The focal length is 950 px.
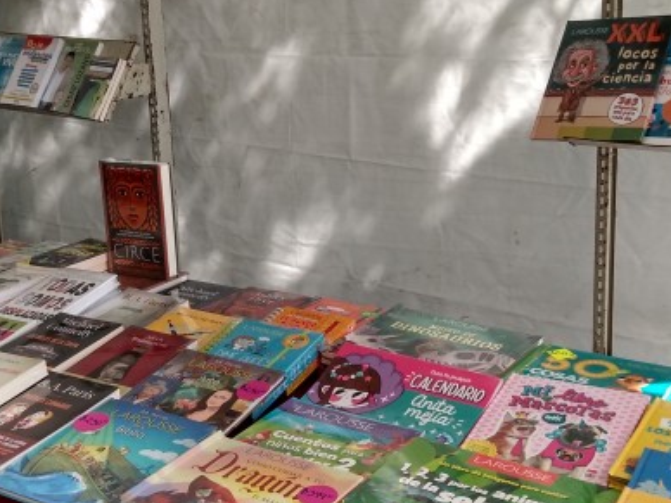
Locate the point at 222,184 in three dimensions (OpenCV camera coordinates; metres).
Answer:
(-0.36, -0.21, 3.02)

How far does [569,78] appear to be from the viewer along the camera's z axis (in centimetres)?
169

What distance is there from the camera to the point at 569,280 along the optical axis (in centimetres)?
245

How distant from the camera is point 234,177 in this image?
118 inches

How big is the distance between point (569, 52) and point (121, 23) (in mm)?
1891

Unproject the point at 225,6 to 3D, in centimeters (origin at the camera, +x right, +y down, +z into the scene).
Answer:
(-33, -74, 286)

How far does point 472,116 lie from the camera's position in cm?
250

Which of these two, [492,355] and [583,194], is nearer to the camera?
[492,355]

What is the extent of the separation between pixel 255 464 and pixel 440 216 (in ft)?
4.60

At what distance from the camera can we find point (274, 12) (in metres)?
2.77

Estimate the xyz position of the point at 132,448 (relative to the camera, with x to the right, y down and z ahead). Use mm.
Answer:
(-296, 287, 1394)

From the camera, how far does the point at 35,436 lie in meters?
1.44

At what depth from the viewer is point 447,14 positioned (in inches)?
97.2

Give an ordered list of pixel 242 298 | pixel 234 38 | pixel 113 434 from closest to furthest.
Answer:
pixel 113 434 → pixel 242 298 → pixel 234 38

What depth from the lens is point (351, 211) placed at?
2.77 meters

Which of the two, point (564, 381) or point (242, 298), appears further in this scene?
point (242, 298)

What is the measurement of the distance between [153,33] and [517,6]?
1.14 meters

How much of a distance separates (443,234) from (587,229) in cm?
40

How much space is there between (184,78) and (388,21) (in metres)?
0.78

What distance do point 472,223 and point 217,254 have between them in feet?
3.05

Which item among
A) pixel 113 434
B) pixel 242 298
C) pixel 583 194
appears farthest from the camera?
pixel 583 194

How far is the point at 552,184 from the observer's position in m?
2.42
